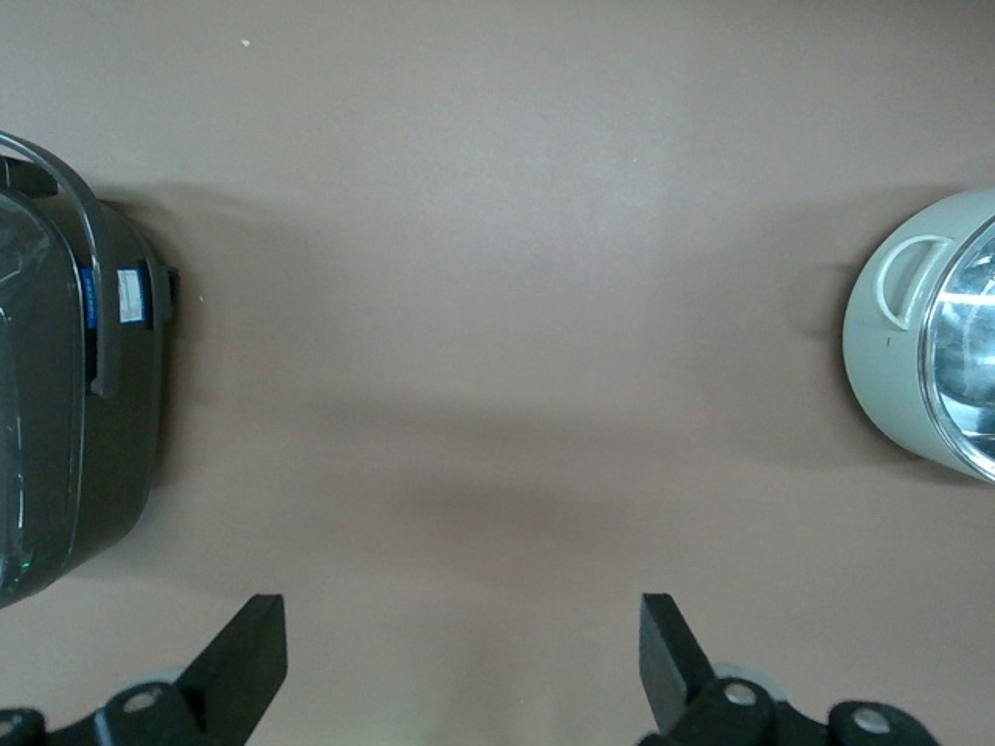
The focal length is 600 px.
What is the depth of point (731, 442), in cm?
58.9
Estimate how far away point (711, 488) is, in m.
0.597
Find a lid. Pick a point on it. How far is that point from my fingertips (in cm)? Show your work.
Where the fingertips would meet: at (464, 607), depth ≈ 16.4 cm
Lid: at (42, 376), depth ≈ 43.6 cm
Forward = object depth - fingertip depth = 43.6 - 16.4 = 27.2 cm
Right of the fingertips ≈ -32.5 cm
Down from the fingertips ≈ -6.4 cm
Distance = √(forward² + right² + down²) = √(27.2² + (-32.5)² + (-6.4)²) = 42.9 cm
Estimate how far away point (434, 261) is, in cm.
57.7
